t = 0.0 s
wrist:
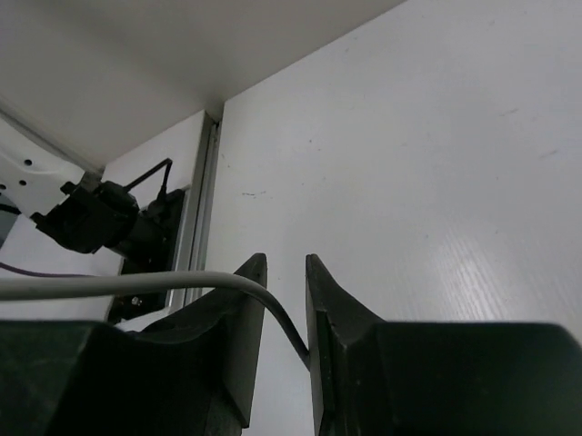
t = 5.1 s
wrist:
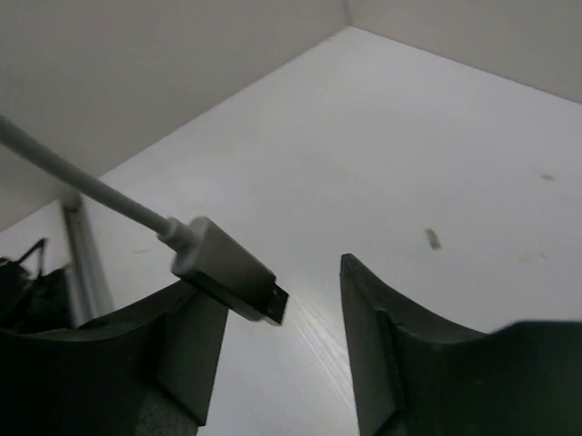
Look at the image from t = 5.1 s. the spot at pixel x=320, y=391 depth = 0.359 m
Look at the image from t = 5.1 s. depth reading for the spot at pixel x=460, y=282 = 0.389 m
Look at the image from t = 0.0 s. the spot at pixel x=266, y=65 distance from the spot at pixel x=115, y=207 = 0.356 m
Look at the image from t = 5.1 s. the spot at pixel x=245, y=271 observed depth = 0.119 m
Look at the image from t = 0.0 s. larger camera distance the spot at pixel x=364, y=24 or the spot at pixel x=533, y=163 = the spot at pixel x=364, y=24
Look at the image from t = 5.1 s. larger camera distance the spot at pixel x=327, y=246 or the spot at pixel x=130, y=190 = the spot at pixel x=130, y=190
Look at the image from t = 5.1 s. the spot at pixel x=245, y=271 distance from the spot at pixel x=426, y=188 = 0.412 m
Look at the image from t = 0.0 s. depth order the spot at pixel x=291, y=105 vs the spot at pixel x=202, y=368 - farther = the spot at pixel x=291, y=105
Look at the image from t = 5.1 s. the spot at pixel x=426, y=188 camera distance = 0.481 m
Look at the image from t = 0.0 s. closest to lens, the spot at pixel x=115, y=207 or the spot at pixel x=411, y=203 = the spot at pixel x=411, y=203
